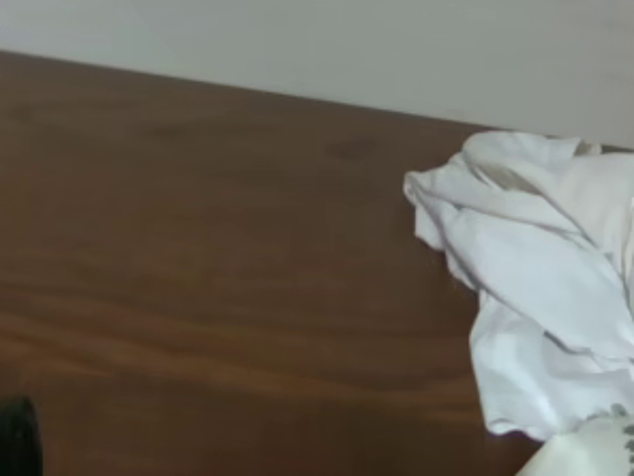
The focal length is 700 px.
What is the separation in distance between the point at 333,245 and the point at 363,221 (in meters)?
0.038

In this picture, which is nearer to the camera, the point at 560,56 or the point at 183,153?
the point at 183,153

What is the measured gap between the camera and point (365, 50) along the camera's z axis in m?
0.592

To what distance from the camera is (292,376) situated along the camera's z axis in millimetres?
340

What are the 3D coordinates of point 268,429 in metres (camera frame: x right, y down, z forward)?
(-0.020, 0.084, 0.312)

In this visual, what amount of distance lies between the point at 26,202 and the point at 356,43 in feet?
0.977

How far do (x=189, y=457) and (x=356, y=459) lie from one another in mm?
70

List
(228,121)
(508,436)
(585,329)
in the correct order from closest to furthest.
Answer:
(508,436), (585,329), (228,121)

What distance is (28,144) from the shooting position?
493 millimetres

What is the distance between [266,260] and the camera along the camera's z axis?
414mm

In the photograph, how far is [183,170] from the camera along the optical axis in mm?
488

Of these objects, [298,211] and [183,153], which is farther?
[183,153]

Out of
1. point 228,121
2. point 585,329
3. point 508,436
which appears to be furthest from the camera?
point 228,121

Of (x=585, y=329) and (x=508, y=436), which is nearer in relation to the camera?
(x=508, y=436)

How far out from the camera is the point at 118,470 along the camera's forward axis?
0.288 meters

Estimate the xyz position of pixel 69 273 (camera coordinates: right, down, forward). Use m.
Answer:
(-0.131, 0.018, 0.385)

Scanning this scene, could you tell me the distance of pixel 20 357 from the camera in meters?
0.332

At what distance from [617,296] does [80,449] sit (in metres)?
0.270

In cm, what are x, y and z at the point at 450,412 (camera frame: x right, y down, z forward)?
(6.4, 8.3, 33.0)

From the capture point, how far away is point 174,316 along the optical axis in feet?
1.202

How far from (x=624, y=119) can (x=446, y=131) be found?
0.550 feet

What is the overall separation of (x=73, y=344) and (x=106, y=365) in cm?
2.1

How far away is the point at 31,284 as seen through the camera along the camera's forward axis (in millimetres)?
373
